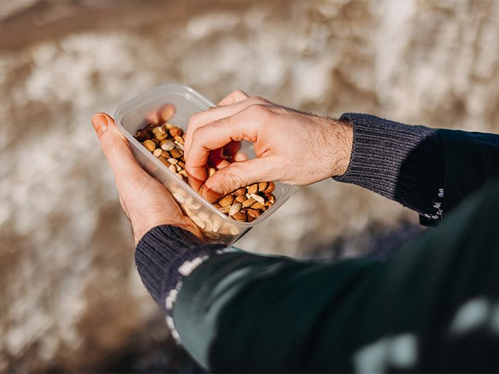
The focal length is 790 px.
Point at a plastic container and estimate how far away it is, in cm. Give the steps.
Pixel: (169, 180)
Opposite edges: (138, 95), (243, 234)
Size in the image = sqrt((243 - 138)**2 + (234 - 95)**2) = 174 px
Actual size ~ 14.5 cm
Depth = focal length * actual size / size in the image = 790 * 14.5 / 174 = 65.8 cm
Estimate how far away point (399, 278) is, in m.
0.437
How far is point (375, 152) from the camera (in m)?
0.670
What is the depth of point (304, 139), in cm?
64.7
